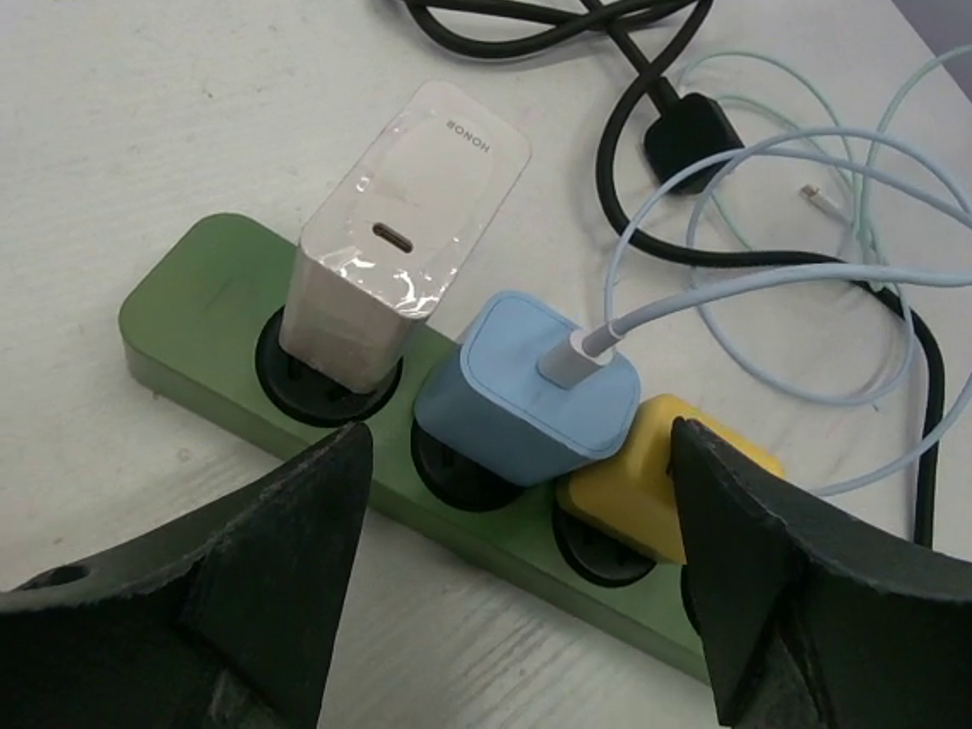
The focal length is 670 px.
- Which direction word would mislead someone about where the green power strip at [192, 319] is relative to the white charger at [385, 245], left or right?
- right
- Along the camera's left-right direction, which way would the green power strip at [192, 319] have to move to get closer to the white charger at [385, 245]: left or right?
- right
